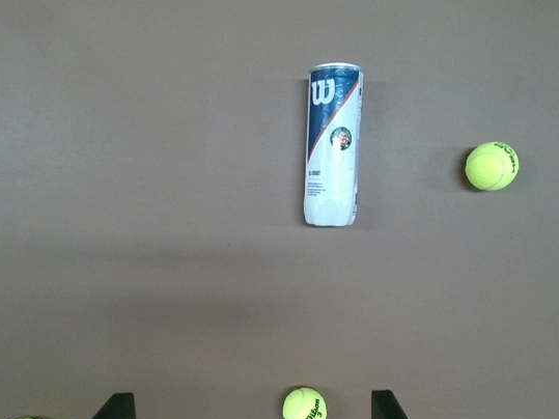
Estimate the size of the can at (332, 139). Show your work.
True size ≈ 20.8 cm
Endpoints: (328, 225), (337, 63)
Size in pixels = √((337 − 328)² + (225 − 63)²) = 162 px
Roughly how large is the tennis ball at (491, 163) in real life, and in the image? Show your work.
True size ≈ 6.4 cm
Endpoints: (491, 142), (491, 190)
Size in pixels = 190 − 142 = 48 px
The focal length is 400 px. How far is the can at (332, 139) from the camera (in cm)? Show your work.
Depth = focal length × true size / size in pixels = 400 × 20.8 / 162 = 51.4 cm
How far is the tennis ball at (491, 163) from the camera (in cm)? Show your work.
Depth = focal length × true size / size in pixels = 400 × 6.4 / 48 = 53.3 cm
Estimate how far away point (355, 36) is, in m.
0.568
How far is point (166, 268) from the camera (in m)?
0.628
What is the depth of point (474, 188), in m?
0.595
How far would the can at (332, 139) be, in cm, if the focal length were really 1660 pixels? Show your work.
Depth = focal length × true size / size in pixels = 1660 × 20.8 / 162 = 213.1 cm
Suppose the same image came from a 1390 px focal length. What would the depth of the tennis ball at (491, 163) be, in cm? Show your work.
Depth = focal length × true size / size in pixels = 1390 × 6.4 / 48 = 185.3 cm
